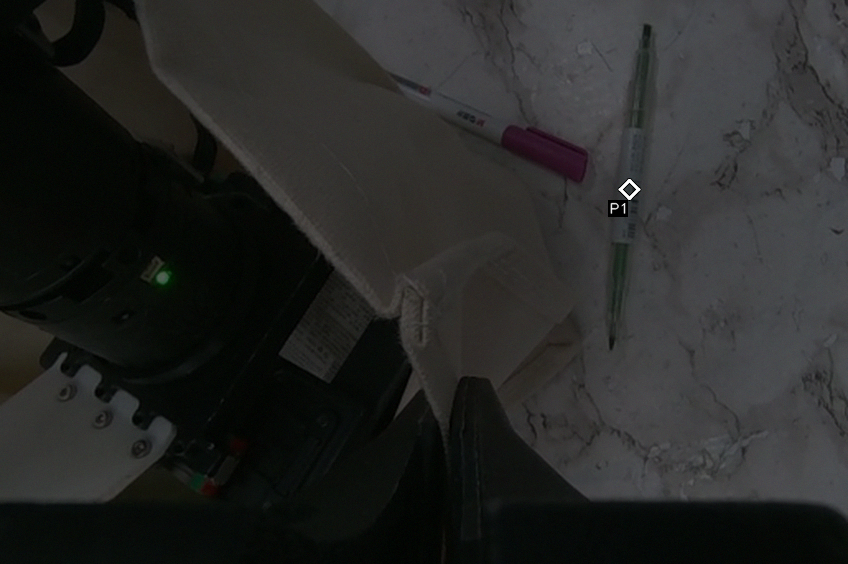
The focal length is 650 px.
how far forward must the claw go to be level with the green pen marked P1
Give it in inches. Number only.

5.2

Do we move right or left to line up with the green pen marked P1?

right

